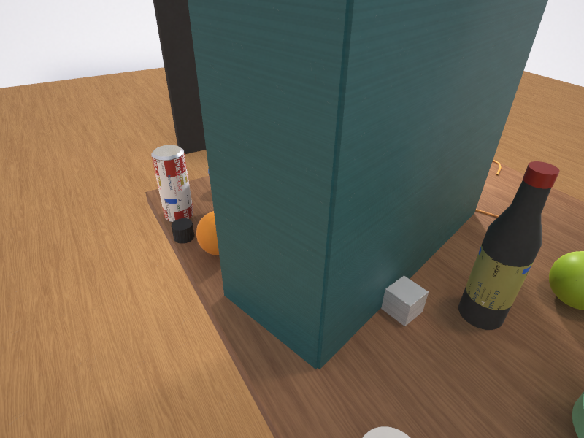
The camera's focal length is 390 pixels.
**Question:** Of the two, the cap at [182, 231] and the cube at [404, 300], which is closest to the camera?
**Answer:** The cube

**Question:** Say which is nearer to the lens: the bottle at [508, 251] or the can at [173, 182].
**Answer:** The bottle

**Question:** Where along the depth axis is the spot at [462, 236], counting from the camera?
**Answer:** 70.1 centimetres

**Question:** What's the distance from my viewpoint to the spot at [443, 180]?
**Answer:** 53.4 centimetres

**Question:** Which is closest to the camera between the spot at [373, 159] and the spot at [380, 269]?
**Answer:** The spot at [373, 159]

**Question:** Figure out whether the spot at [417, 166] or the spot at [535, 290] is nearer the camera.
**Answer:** The spot at [417, 166]

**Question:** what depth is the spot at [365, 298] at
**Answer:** 49.8 centimetres

